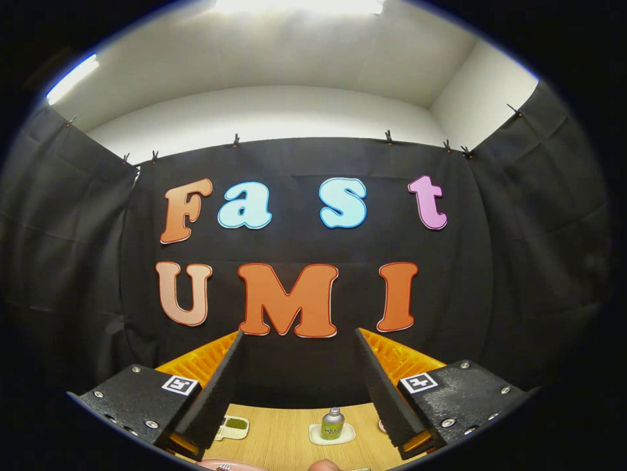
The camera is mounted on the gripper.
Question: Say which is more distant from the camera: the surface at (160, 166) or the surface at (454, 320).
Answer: the surface at (160, 166)

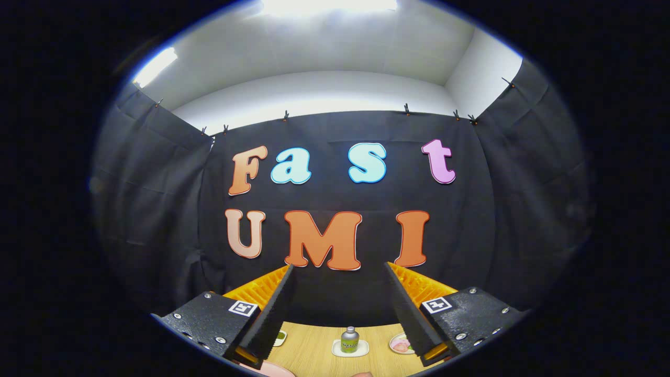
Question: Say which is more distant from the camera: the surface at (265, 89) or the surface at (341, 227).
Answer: the surface at (265, 89)

